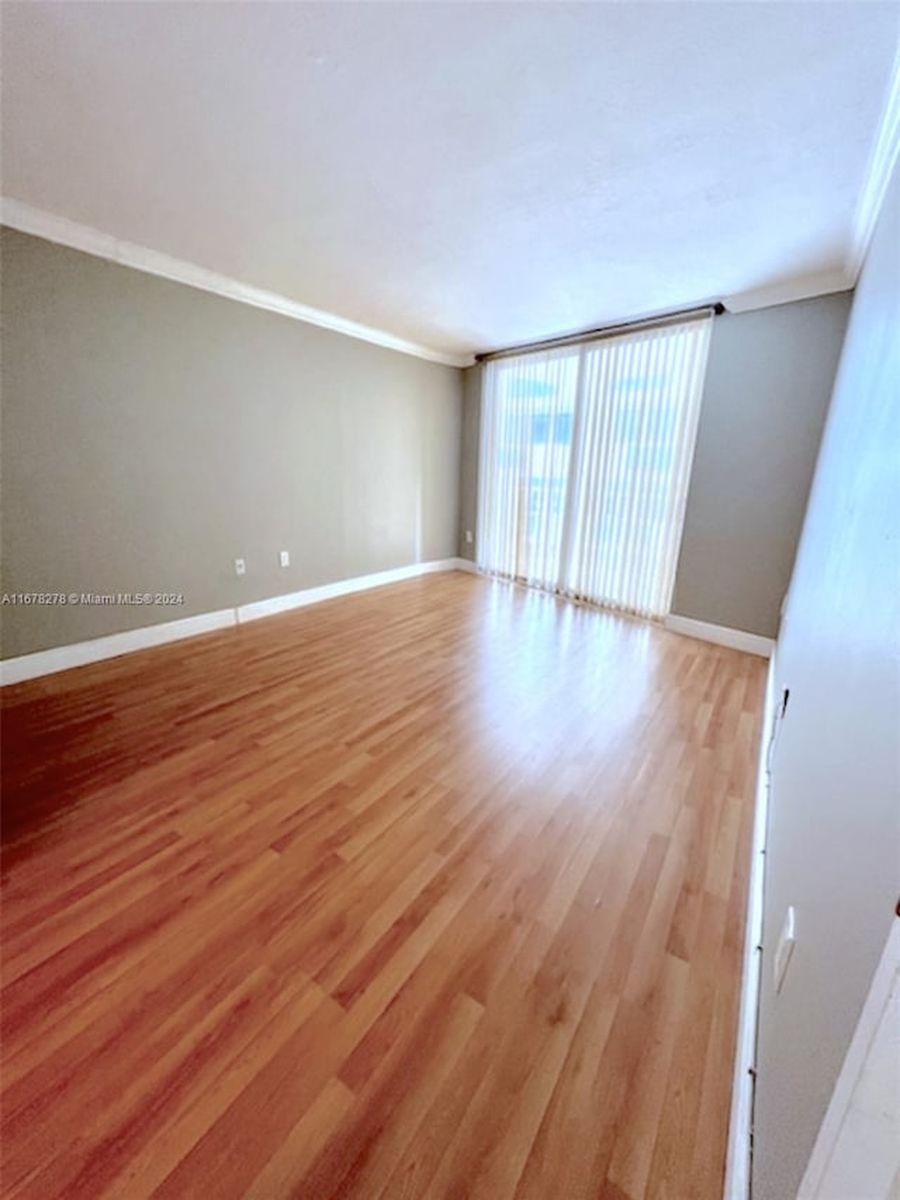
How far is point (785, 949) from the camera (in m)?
0.876
